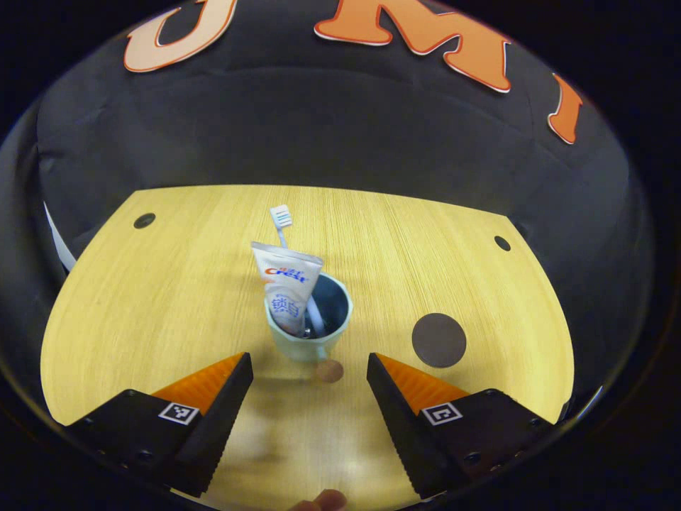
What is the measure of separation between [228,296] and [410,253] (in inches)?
12.97

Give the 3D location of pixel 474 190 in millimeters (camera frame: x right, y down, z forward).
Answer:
(379, -203, 532)

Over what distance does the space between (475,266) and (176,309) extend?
561mm

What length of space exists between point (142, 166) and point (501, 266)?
3.070 ft

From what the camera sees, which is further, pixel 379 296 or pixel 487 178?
pixel 487 178

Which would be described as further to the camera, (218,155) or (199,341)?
(218,155)

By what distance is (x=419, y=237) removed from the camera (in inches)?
18.13

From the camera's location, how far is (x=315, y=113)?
14.11 inches

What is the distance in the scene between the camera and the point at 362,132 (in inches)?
15.74

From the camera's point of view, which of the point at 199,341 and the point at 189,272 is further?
the point at 189,272

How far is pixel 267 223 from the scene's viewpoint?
42.7 centimetres

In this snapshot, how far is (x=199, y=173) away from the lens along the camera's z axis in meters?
0.445

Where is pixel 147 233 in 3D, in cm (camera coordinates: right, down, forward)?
(-40.7, -5.9, 35.2)

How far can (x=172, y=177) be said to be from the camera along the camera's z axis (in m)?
0.431

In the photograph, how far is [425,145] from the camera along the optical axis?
0.423 m

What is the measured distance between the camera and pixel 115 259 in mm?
284

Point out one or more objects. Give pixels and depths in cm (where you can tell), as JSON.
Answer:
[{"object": "pale wooden desk", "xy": [154, 319], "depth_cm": 23.9}, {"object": "toothpaste tube", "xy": [286, 284], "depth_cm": 16.5}, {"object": "cup", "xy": [308, 319]}, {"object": "round dark coaster", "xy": [439, 340], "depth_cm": 29.8}, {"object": "toothbrush", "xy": [282, 221], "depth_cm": 19.1}]

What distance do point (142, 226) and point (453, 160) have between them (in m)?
0.745
